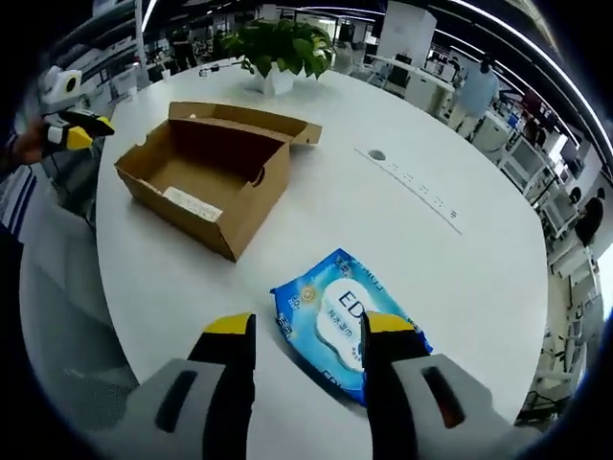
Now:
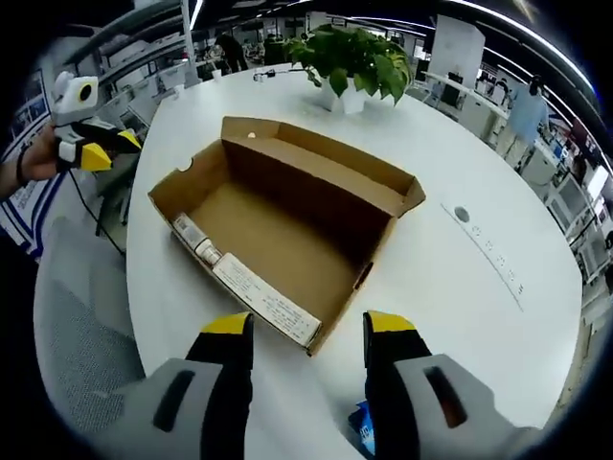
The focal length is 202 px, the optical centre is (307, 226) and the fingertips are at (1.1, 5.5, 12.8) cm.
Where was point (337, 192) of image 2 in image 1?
[248, 135]
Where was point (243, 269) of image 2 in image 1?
[182, 193]
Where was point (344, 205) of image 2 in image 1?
[254, 145]
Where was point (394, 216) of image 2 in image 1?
[286, 142]
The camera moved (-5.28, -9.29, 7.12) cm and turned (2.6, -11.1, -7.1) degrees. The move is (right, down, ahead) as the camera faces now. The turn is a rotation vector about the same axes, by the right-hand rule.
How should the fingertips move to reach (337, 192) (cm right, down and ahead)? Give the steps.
Same point in image 1: (248, 135)
Lens distortion: too large to triangulate
Estimated depth ≈ 22.5 cm
Right of the camera = (x − centre x) × depth / focal length = (337 − 307) × 22.5 / 202 = 3.3 cm
Down from the camera = (y − centre y) × depth / focal length = (192 − 226) × 22.5 / 202 = -3.8 cm
Offset = (right, down, depth) − fingertips = (3.3, -3.8, 22.5) − (1.1, 5.5, 12.8) = (2.2, -9.3, 9.7) cm
Would the fingertips close on that exact spot? no
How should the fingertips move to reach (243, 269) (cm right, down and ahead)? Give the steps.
Same point in image 1: (182, 193)
Lens distortion: too large to triangulate
Estimated depth ≈ 18.8 cm
Right of the camera ≈ -6.2 cm
Down from the camera ≈ 4.2 cm
Offset = (right, down, depth) − fingertips = (-6.2, 4.2, 18.8) − (1.1, 5.5, 12.8) = (-7.3, -1.3, 6.0) cm
Would the fingertips close on that exact spot? no
